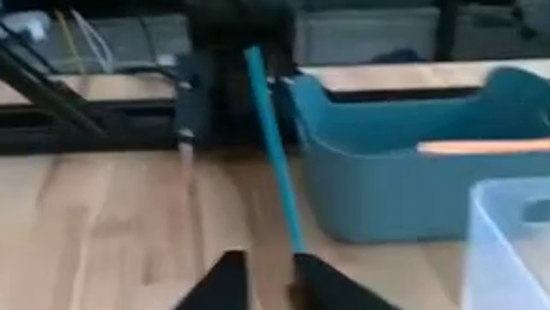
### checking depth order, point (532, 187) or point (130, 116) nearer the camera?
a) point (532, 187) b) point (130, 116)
a)

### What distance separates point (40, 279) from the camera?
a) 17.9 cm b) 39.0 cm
b)

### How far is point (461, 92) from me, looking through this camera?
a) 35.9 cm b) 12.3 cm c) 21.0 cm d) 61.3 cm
d)

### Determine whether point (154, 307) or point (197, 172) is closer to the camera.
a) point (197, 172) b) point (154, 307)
b)

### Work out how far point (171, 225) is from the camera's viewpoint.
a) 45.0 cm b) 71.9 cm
a)

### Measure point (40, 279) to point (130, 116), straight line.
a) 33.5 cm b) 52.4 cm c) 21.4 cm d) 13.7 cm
c)

